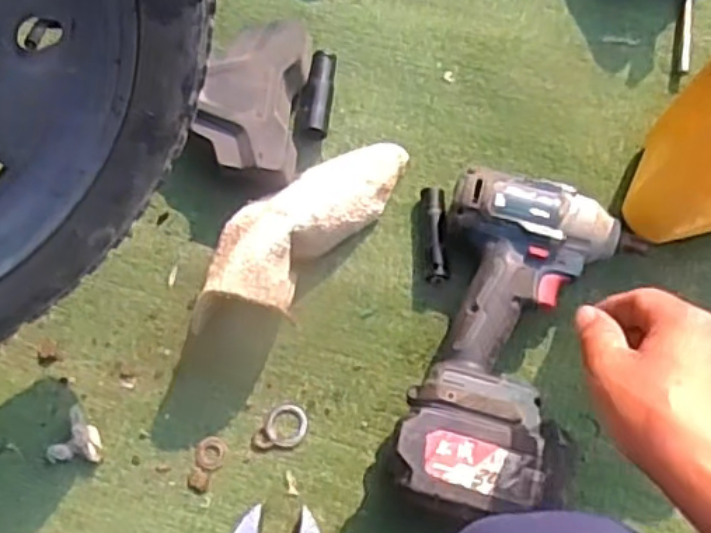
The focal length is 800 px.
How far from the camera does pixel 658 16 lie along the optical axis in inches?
28.99

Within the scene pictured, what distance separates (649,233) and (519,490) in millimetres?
239

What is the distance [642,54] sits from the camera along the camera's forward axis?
72.5 cm

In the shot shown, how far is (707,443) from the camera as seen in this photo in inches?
15.80

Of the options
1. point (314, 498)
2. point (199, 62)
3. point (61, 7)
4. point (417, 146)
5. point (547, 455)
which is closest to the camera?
point (61, 7)

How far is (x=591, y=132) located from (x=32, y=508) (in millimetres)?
554

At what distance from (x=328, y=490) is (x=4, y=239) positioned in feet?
0.98

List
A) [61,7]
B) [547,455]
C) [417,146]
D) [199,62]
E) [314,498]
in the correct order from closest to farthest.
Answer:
[61,7] → [199,62] → [547,455] → [314,498] → [417,146]

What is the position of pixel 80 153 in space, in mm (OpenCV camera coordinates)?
(-164, -67, 475)

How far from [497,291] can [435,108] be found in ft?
0.61

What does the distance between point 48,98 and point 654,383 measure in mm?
371

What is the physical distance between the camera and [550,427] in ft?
1.82

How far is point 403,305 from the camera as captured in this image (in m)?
0.65

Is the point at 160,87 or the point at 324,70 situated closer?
the point at 160,87

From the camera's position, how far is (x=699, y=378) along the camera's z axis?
431mm

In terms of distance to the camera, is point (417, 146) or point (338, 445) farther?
point (417, 146)

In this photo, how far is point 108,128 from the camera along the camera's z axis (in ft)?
1.54

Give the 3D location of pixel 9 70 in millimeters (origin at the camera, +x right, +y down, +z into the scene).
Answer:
(-190, -107, 434)

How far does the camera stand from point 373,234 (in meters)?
0.67

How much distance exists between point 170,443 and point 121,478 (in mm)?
46

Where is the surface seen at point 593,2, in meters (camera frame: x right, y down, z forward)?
(0.217, -0.241, 0.741)

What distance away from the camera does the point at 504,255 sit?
2.020 ft

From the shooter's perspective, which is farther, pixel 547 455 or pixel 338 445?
pixel 338 445
